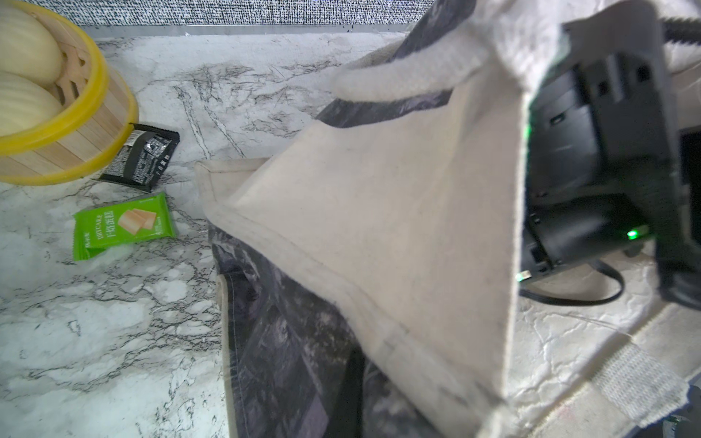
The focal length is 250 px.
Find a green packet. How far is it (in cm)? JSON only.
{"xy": [123, 225], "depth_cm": 25.0}
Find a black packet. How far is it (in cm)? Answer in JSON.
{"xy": [142, 157], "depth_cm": 26.6}
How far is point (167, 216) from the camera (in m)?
0.27
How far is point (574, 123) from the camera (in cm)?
9.1
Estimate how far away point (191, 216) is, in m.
0.28
